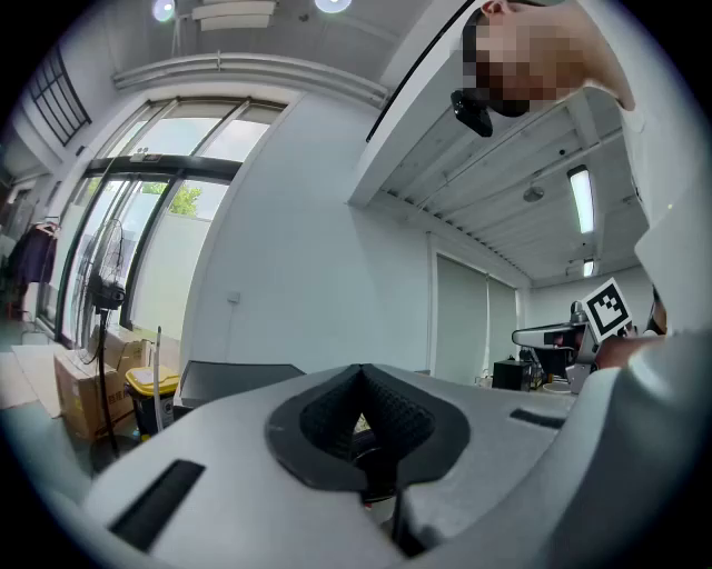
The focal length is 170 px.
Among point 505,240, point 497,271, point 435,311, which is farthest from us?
point 497,271

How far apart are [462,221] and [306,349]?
2561mm

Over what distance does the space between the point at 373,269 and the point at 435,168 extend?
1200mm

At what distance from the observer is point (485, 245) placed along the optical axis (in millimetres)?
2632

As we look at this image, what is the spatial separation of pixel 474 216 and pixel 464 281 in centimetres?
113.6

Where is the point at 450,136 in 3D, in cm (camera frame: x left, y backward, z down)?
(-77.5, -103.3, -123.1)

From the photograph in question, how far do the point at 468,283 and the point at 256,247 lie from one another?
124.34 inches

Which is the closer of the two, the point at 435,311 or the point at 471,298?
the point at 435,311

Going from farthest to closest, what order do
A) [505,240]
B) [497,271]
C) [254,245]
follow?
[497,271] > [505,240] > [254,245]

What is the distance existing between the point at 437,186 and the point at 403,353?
186.5 cm

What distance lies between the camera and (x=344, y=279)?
1525 mm

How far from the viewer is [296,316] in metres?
1.300

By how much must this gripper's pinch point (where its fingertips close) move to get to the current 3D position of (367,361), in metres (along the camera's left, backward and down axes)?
(-0.086, -1.355, 0.682)

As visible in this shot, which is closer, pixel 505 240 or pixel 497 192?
pixel 497 192

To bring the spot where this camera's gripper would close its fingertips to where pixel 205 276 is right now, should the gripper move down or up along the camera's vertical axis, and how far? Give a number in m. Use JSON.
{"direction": "up", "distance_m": 0.103}

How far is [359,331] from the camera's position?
1.490m

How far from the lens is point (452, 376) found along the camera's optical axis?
7.046 ft

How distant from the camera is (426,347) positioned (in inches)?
69.44

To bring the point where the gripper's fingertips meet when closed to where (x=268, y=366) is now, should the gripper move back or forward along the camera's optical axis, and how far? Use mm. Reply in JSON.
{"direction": "forward", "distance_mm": 743}

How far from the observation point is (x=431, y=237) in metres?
2.107

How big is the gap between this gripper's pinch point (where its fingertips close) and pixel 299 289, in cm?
133.2

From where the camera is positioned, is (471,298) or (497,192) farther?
(471,298)

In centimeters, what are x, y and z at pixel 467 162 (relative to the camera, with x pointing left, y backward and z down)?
(-104.6, -122.3, -113.9)

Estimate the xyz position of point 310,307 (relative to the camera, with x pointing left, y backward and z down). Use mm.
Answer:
(387, -1361, 208)

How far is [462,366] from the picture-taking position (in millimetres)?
2280

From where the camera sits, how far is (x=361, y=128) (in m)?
2.085

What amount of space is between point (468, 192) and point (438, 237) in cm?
73.6
